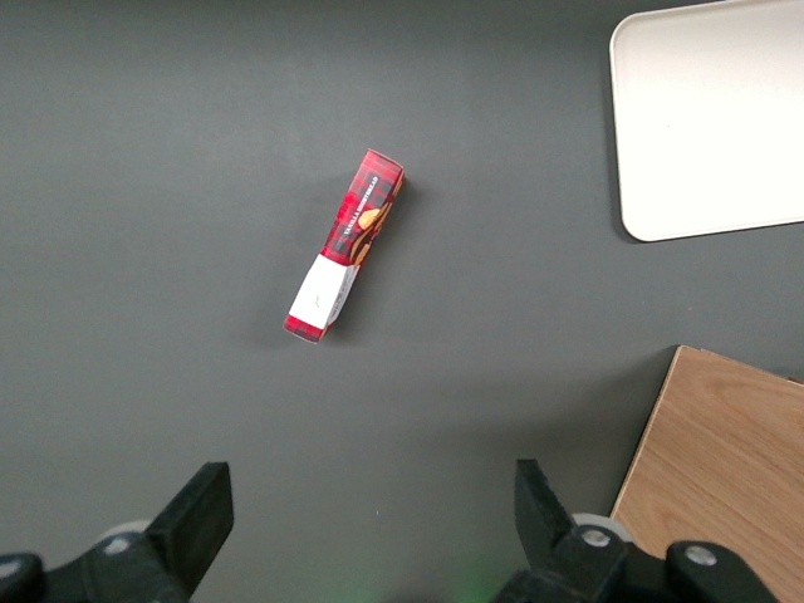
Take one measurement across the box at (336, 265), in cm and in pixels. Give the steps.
True size ≈ 20.9 cm
Endpoints: (301, 337), (389, 158)
Size in the image = √((389 - 301)² + (337 - 158)²) = 199 px
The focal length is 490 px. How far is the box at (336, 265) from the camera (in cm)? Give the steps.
Distance = focal length × true size / size in the image = 490 × 20.9 / 199 = 51.5 cm
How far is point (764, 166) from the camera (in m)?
0.59
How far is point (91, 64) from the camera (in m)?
0.58
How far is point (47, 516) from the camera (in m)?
0.66
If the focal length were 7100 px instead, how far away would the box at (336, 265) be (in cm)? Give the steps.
Distance = focal length × true size / size in the image = 7100 × 20.9 / 199 = 745.7 cm
